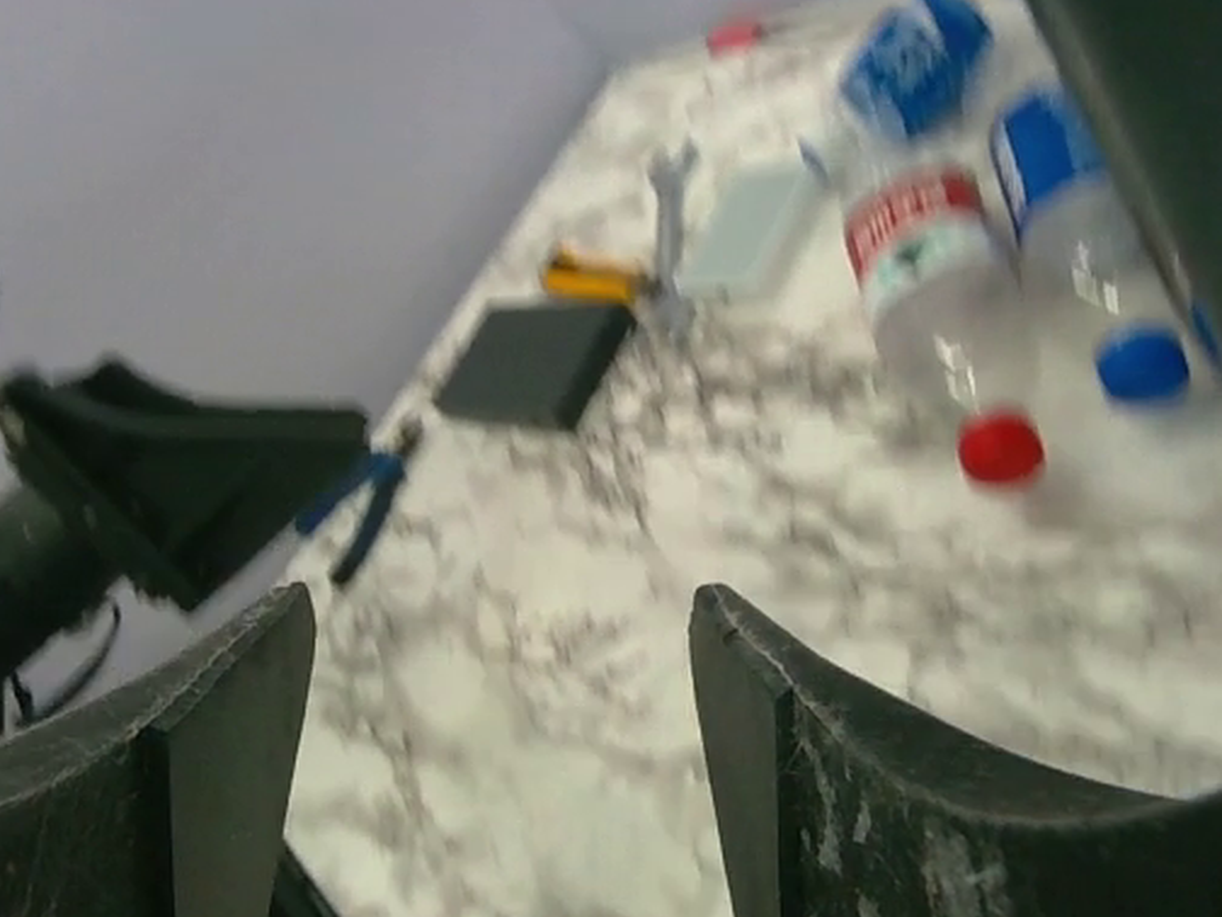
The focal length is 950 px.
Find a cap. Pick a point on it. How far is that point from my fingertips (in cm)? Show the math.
Where the fingertips would meet: pixel (498, 605), depth ≈ 14.9 cm
Cap: pixel (1000, 442), depth ≈ 38.1 cm
Ahead = object depth − fingertip depth = 38.1 − 14.9 = 23.2 cm
Right of the fingertips ≈ 19.3 cm
Down from the fingertips ≈ -3.4 cm
Straight-line distance = √(ahead² + right² + down²) = √(23.2² + 19.3² + (-3.4)²) = 30.4 cm
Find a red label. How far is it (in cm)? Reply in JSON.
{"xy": [924, 195], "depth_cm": 47.2}
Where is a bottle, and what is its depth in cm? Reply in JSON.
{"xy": [1097, 292], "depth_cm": 43.0}
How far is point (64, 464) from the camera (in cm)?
31.2
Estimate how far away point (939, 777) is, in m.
0.07
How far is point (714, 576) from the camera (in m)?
0.50
